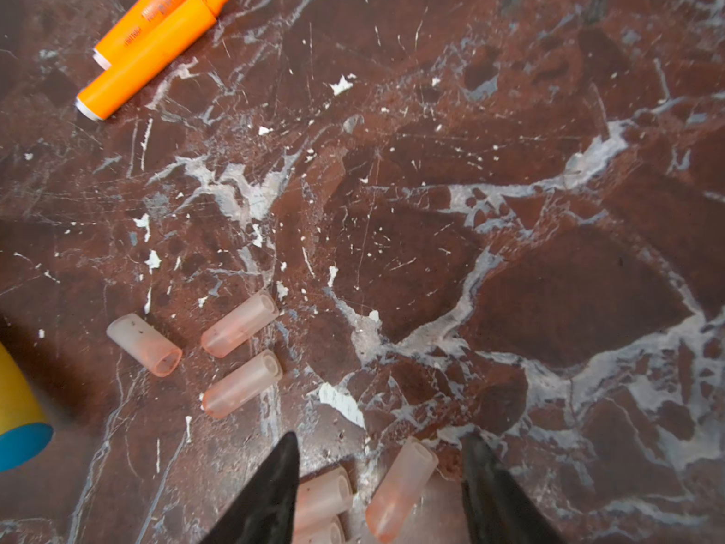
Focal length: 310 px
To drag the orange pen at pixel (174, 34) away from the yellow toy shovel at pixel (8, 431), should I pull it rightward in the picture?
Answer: yes
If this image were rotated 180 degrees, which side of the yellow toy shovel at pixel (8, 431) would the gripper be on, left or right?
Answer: left
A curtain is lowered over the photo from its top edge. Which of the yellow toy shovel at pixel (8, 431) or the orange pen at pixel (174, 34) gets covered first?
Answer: the orange pen
